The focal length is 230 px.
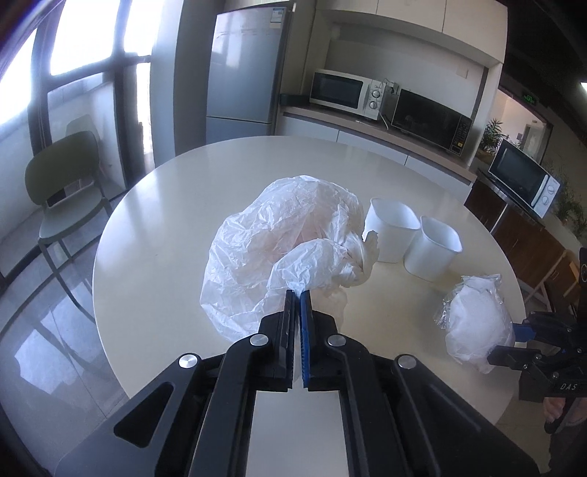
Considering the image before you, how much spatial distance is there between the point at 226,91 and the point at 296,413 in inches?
59.12

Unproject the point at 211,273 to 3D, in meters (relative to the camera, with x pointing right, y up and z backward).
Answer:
(-0.059, -0.021, -0.151)

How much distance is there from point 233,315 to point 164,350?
0.076m

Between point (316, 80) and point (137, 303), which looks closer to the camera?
point (137, 303)

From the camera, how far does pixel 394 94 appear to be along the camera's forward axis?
3.316 feet

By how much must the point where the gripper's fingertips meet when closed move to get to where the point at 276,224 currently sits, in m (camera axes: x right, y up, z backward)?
(-0.013, 0.047, -0.023)

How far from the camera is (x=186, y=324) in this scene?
0.167 meters

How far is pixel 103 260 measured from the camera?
0.193 m

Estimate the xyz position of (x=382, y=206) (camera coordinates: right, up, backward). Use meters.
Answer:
(0.111, 0.047, -0.273)

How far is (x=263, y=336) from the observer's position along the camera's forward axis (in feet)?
0.261

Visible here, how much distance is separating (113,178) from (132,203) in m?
1.993

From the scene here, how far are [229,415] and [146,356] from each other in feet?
0.473

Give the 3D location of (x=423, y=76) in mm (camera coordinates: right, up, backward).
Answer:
(859, 1124, -1027)

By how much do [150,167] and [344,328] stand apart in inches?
84.55

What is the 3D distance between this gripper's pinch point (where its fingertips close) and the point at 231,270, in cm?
4.8

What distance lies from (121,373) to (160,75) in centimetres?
179.7

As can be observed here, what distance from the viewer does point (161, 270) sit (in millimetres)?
204

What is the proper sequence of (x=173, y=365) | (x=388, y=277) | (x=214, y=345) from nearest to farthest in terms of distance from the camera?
(x=173, y=365)
(x=214, y=345)
(x=388, y=277)

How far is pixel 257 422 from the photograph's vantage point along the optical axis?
0.389 feet

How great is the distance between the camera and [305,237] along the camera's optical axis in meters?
0.153

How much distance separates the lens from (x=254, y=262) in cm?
14.6

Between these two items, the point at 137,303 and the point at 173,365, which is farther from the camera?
the point at 137,303

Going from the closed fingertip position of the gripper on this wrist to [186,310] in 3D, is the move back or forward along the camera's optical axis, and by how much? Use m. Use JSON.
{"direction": "forward", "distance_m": 0.047}

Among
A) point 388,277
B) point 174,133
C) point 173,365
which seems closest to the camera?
point 173,365

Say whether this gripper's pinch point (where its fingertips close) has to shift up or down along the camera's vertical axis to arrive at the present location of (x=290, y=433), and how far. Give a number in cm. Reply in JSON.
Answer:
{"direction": "down", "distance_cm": 9.7}

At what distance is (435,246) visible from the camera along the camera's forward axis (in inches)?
8.81

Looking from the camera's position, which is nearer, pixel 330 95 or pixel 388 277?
pixel 388 277
